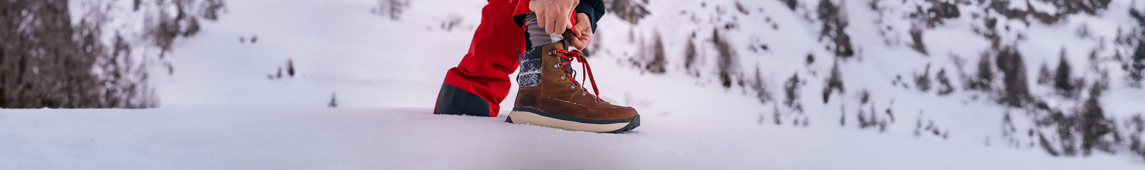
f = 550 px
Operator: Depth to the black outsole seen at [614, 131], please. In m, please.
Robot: roughly 1.17 m
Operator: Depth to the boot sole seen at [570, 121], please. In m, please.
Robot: roughly 1.21 m
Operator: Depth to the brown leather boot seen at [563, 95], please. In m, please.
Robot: roughly 1.26 m
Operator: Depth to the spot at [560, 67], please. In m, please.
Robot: roughly 1.28 m
